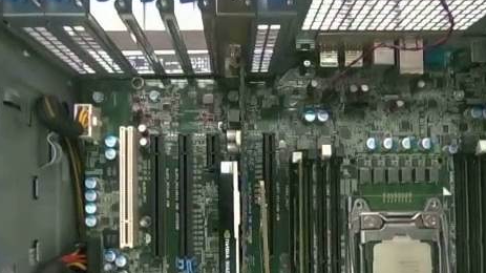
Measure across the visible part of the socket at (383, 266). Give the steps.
True span ≈ 7.8 cm
Edges: (346, 268), (450, 265)
Apparent span = √((450 - 346)² + (268 - 265)²) = 104 px
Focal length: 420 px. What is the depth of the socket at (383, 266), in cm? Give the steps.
Depth = focal length × true span / apparent span = 420 × 7.8 / 104 = 31.5 cm
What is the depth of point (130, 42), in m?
0.240
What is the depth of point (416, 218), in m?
0.308
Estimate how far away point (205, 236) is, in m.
0.305
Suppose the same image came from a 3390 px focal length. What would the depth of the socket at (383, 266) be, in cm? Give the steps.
Depth = focal length × true span / apparent span = 3390 × 7.8 / 104 = 254.2 cm
